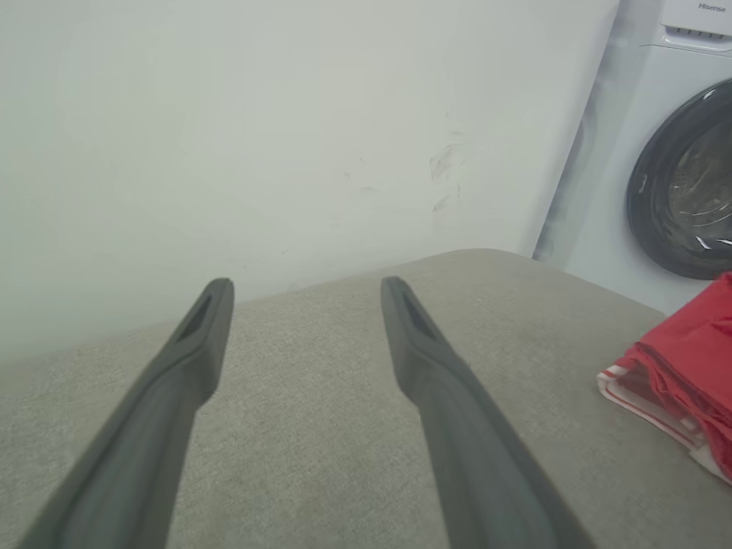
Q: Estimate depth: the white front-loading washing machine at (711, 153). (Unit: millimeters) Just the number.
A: 939
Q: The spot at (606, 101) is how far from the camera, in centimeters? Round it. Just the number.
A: 93
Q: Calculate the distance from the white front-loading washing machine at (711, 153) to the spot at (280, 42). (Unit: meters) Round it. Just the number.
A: 1.04
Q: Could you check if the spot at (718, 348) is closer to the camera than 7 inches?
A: no
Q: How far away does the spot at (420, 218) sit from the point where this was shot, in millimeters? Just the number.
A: 767
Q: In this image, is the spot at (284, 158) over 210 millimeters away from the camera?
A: yes
